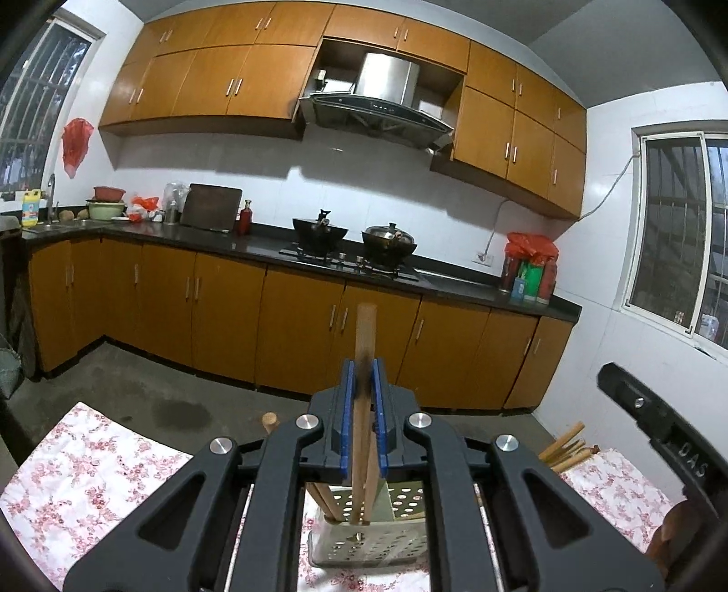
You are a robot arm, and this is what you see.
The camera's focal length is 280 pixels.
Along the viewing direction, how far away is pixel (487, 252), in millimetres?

1959

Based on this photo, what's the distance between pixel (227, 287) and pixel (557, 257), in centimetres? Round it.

226

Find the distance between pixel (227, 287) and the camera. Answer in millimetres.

1268

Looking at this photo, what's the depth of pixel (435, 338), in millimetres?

1444

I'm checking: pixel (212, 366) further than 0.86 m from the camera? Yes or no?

yes

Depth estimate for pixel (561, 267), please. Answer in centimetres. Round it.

177

